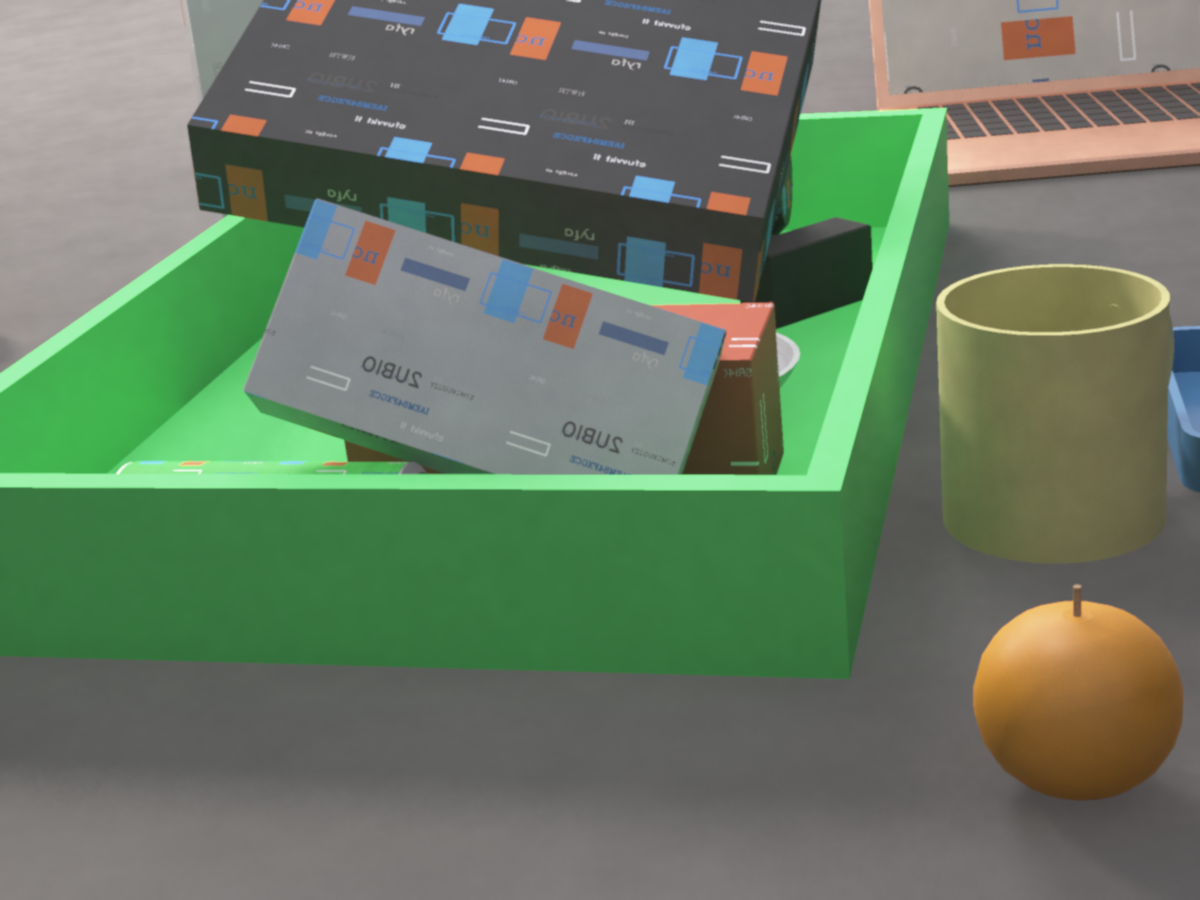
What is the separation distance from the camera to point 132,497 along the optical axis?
2.469 feet

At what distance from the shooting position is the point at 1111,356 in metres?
0.754

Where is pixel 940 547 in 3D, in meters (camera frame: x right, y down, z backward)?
(0.141, 0.040, -0.810)

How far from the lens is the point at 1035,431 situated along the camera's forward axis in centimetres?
76.7

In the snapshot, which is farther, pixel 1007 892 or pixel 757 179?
pixel 757 179

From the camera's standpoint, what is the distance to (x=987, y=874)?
594mm

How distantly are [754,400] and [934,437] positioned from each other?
0.442ft

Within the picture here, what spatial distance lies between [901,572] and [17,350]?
626 millimetres

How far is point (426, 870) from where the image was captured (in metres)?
0.624

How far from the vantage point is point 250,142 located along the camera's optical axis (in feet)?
3.222

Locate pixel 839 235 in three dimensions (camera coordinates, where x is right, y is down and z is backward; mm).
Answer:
(133, -119, -1090)

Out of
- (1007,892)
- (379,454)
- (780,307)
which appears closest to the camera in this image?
(1007,892)

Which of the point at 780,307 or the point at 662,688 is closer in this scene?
the point at 662,688

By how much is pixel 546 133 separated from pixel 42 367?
0.897ft

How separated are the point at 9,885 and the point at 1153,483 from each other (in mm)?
460

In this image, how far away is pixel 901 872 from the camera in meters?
0.599

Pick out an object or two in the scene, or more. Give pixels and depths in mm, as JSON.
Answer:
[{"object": "box", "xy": [476, 358], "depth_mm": 785}, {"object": "block", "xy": [816, 269], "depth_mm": 1085}]

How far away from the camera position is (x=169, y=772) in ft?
2.284
